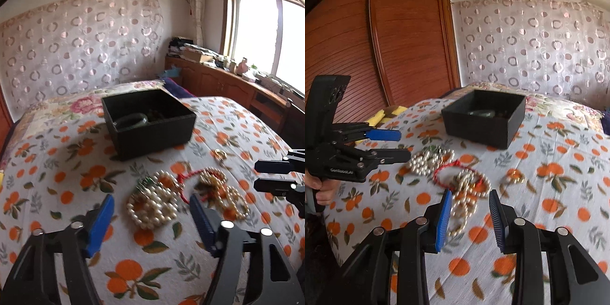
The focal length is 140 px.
Q1. Which is more close to camera, the black open box near (485, 122) or pixel (362, 110)?
A1. black open box near (485, 122)

Q2. If I'm looking through this camera, how far away is pixel (461, 207)? [inches] Leave out the unit.
A2. 6.4

Q3. Going by depth from the camera, is pixel (389, 184) the nearer one relative to pixel (564, 191)?
A3. No

Q4. Would you say pixel (540, 50) sits under 20 inches away from the camera?
A4. No

Q5. I need the actual distance from pixel (564, 191) to the black open box near (485, 122), not the on-screen one. [inches] Leave out the unit.
A5. 6.1

Q6. How far is pixel (569, 142) from me, looking through this camera? [inches] Leave out the unit.
A6. 8.4

Q7. Is the gap between the camera and pixel (478, 87) smaller than 67 inches?
A7. Yes

